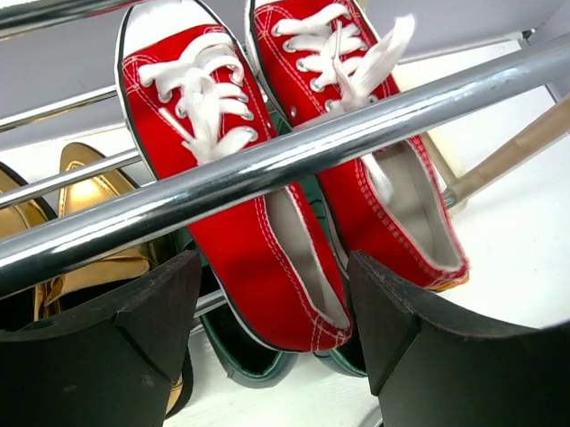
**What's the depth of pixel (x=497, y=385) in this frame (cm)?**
4.9 cm

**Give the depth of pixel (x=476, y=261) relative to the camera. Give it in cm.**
42.9 cm

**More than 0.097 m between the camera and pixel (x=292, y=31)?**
Yes

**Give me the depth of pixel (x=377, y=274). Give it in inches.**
4.3 in

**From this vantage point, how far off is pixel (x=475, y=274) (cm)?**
42.4 cm

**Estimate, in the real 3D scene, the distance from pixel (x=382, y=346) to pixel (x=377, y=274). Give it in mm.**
22 mm

